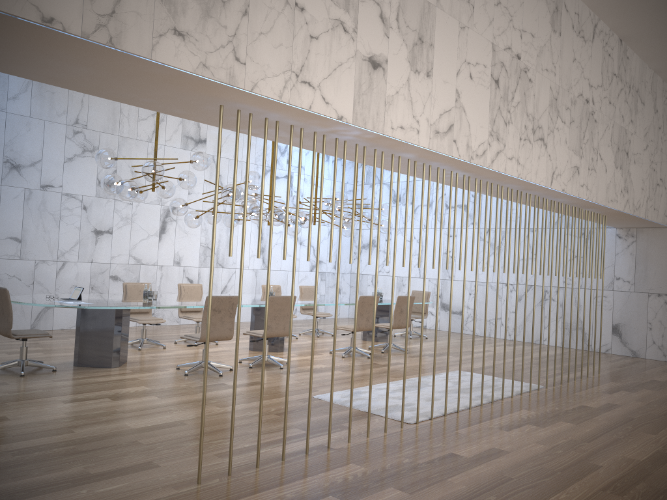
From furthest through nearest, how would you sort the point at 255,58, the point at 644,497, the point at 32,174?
the point at 32,174 → the point at 644,497 → the point at 255,58

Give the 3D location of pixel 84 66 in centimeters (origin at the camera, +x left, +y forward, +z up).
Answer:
(142, 328, 105)

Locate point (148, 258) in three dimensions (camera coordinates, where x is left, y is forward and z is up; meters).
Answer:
(3.78, 11.79, -0.17)

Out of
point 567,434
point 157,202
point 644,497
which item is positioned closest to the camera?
point 644,497

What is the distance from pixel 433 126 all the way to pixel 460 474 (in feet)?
9.31

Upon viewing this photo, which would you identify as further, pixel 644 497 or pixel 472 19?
pixel 472 19

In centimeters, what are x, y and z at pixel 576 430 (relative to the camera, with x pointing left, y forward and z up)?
(-231, 550, -172)

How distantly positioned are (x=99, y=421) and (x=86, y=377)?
6.19 ft

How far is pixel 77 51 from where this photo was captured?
3.05 metres

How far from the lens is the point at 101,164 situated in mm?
7806

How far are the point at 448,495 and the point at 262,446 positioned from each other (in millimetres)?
1512

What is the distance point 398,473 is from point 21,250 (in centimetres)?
853

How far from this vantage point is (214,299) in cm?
711

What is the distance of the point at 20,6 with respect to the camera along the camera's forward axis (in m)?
2.64

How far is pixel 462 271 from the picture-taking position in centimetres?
1382

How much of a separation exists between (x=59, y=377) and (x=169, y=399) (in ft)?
5.40

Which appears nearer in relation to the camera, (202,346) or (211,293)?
(211,293)

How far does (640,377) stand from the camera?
880 cm

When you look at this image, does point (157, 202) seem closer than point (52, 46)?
No

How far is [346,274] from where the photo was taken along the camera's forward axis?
1615 centimetres

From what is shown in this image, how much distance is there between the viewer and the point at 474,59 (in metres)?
5.52

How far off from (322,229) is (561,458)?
1123 cm

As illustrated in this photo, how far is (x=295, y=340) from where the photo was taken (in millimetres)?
10906
